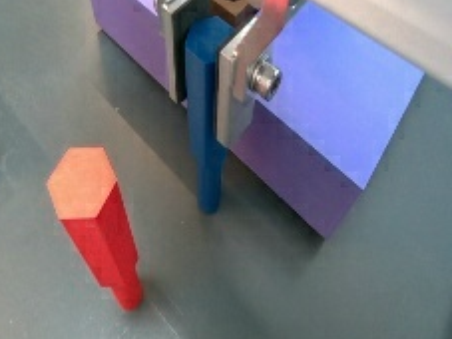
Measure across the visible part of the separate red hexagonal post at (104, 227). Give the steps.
Real size ≈ 2.2 cm
Edge pixels: (70, 237), (127, 221)
Size in pixels = sqrt((127 - 70)^2 + (237 - 221)^2) = 59 px
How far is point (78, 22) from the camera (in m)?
0.281
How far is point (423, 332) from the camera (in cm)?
17.7
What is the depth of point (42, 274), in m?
0.189
